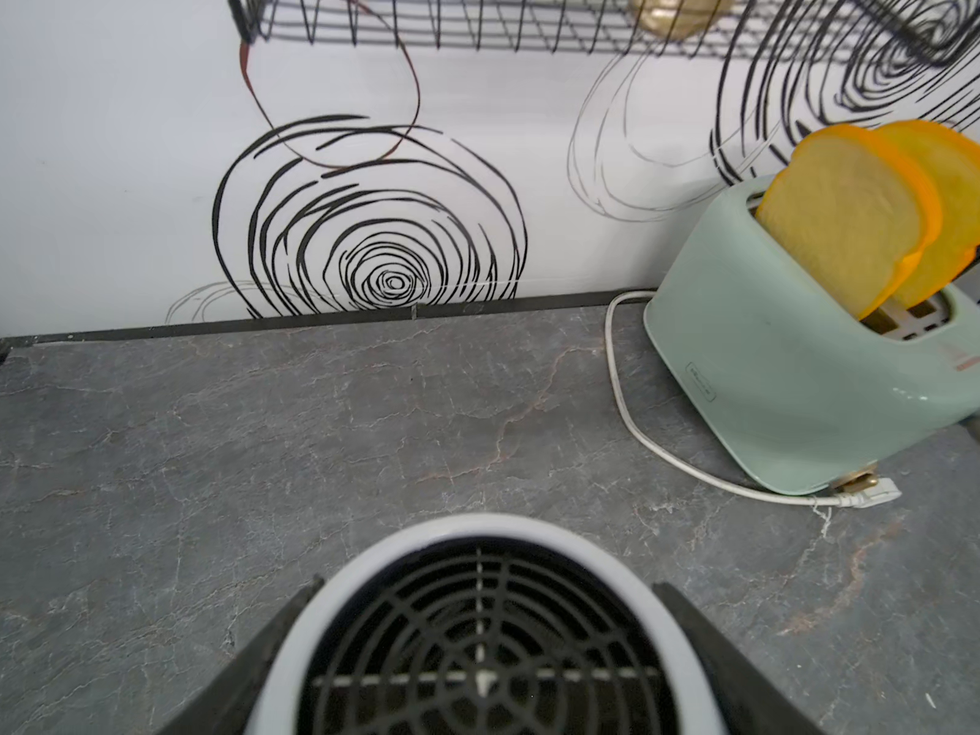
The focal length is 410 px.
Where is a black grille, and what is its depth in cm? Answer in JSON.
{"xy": [484, 639], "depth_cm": 7.2}
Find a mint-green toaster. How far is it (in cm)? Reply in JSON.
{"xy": [814, 391], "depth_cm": 30.0}
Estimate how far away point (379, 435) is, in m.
0.389
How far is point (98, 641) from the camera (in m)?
0.296
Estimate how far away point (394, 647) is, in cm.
6.8
